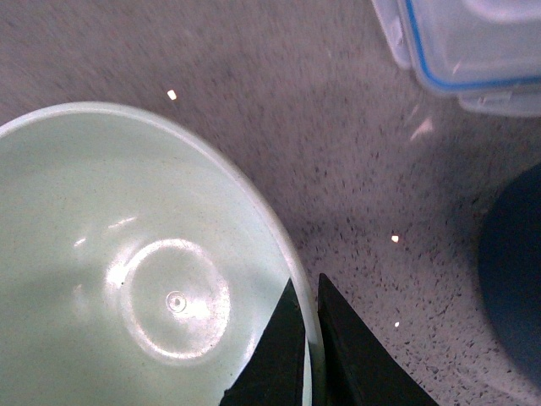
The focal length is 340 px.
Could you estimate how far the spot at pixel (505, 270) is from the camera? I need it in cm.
About 17.7 centimeters

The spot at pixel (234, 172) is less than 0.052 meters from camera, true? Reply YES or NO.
NO

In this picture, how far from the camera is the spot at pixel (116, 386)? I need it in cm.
About 14.1 centimeters

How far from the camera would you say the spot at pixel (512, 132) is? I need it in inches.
About 8.2 inches

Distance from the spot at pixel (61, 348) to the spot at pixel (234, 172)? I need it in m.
About 0.121 meters

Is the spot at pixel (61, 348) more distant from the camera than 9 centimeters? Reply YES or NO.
YES

